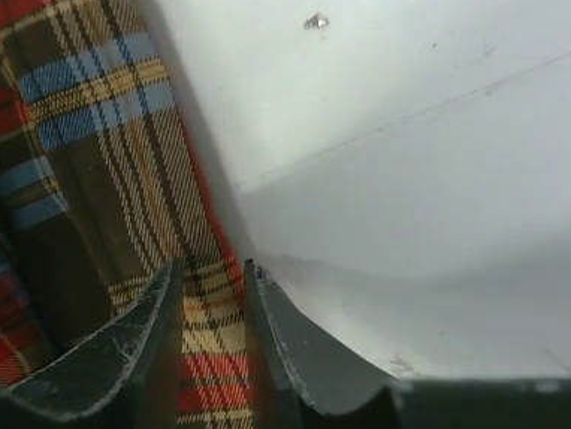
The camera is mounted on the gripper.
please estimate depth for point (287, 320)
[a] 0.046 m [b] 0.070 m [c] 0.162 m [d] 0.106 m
[d] 0.106 m
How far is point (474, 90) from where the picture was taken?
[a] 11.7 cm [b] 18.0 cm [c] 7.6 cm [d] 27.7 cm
[a] 11.7 cm
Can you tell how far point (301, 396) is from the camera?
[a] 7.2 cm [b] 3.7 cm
[a] 7.2 cm
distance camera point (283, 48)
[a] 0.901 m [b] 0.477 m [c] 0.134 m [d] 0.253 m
[c] 0.134 m
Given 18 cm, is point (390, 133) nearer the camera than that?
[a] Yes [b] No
[a] Yes
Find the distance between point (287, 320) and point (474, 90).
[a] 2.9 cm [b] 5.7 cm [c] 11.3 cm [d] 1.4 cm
[b] 5.7 cm
